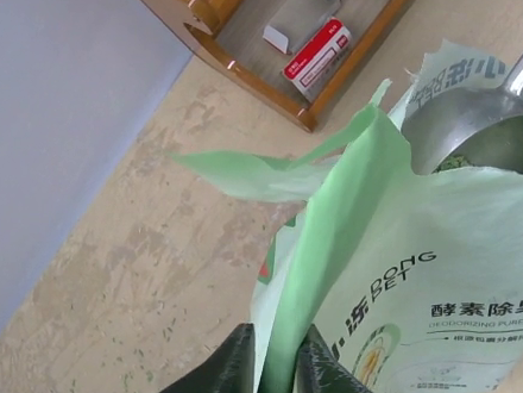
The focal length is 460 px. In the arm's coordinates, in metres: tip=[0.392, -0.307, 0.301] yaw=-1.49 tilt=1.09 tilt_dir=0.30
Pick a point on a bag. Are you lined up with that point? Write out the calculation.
Bag: pixel (429, 280)
Going straight down, the gripper lands at: (413, 348)
Error right in the image ≈ 0.039 m
Error up in the image ≈ 0.027 m
Image right, in the arm's axes = (cos(yaw), sin(yaw)) = (cos(-1.49), sin(-1.49)) = (0.081, -0.997)
Image up, in the arm's axes = (-sin(yaw), cos(yaw)) = (0.997, 0.081)
Move = error right · image right + error up · image up = 0.039 · (0.081, -0.997) + 0.027 · (0.997, 0.081) = (0.030, -0.037) m
Goal = tip + move = (0.392, -0.307) + (0.030, -0.037) = (0.422, -0.344) m
Distance to move = √(0.030² + (-0.037)²) = 0.048 m
Lined up (within 0.02 m)? 0.048 ≥ 0.02, so no
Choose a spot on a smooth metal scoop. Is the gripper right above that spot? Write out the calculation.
Smooth metal scoop: pixel (490, 126)
Going straight down, the gripper lands at: (413, 348)
Error right in the image ≈ 0.070 m
Error up in the image ≈ 0.086 m
Image right, in the arm's axes = (cos(yaw), sin(yaw)) = (cos(-1.49), sin(-1.49)) = (0.081, -0.997)
Image up, in the arm's axes = (-sin(yaw), cos(yaw)) = (0.997, 0.081)
Move = error right · image right + error up · image up = 0.070 · (0.081, -0.997) + 0.086 · (0.997, 0.081) = (0.091, -0.063) m
Goal = tip + move = (0.392, -0.307) + (0.091, -0.063) = (0.483, -0.370) m
Distance to move = √(0.091² + (-0.063)²) = 0.111 m
Lined up (within 0.02 m)? 0.111 ≥ 0.02, so no
